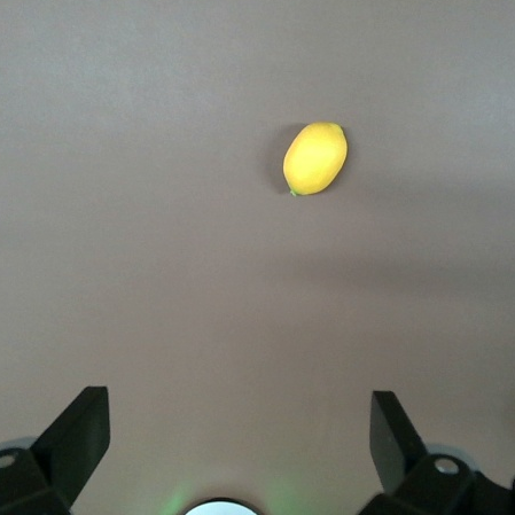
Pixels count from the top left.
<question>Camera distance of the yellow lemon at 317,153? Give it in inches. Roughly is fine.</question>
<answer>About 19 inches from the camera.</answer>
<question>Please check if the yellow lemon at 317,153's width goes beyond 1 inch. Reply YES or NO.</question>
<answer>YES</answer>
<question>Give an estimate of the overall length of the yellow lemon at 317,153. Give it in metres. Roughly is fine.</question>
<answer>0.09 metres or so.</answer>
